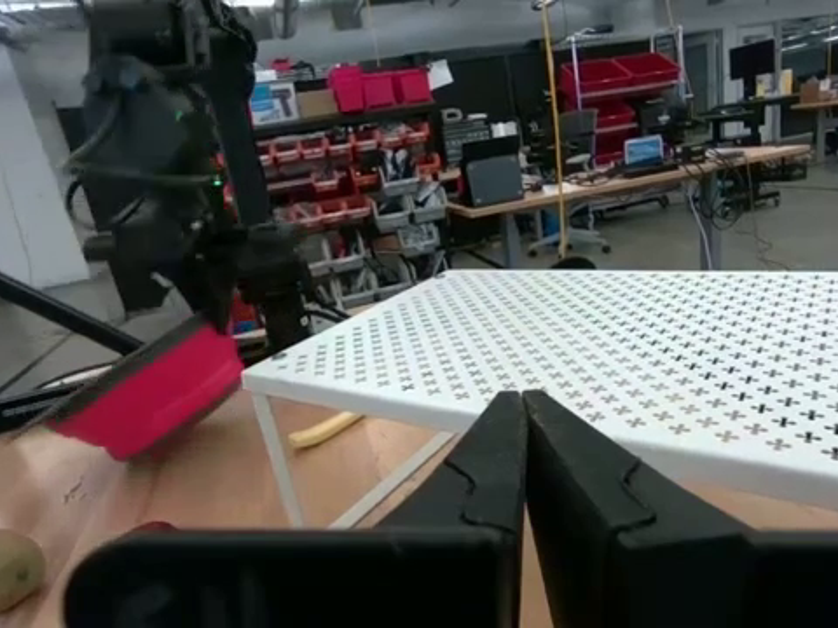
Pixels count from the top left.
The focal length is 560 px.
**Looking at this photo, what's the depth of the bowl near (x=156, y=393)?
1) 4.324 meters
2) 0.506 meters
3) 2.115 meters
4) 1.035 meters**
2

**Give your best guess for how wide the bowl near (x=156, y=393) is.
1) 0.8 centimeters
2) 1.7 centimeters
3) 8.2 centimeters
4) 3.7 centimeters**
3

